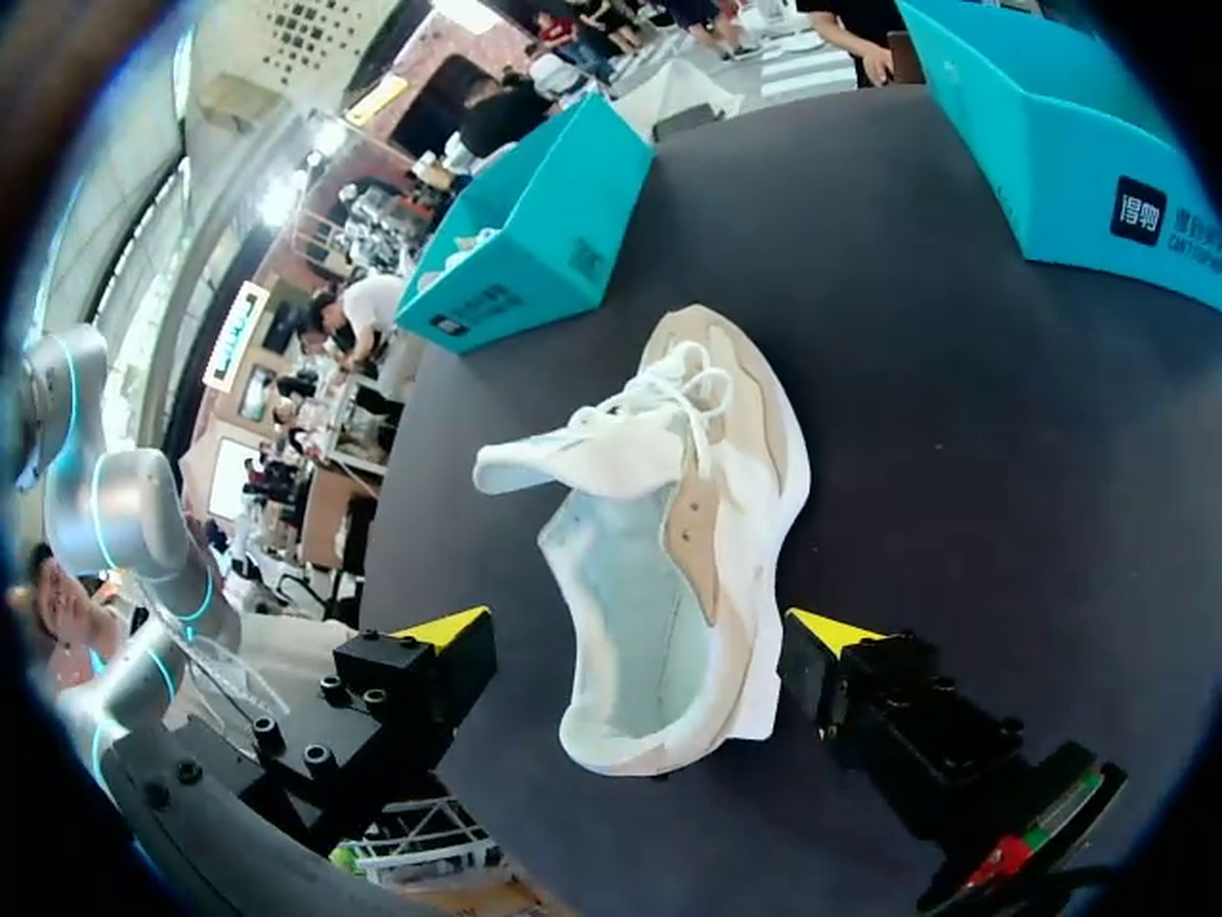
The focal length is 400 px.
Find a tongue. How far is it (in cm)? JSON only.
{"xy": [621, 459], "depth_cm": 14.4}
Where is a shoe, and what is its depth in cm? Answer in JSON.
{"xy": [684, 469], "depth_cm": 16.7}
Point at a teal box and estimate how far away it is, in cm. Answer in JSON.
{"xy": [562, 191], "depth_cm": 34.7}
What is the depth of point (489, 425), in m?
0.489
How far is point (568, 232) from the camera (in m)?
0.361
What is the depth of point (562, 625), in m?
0.326
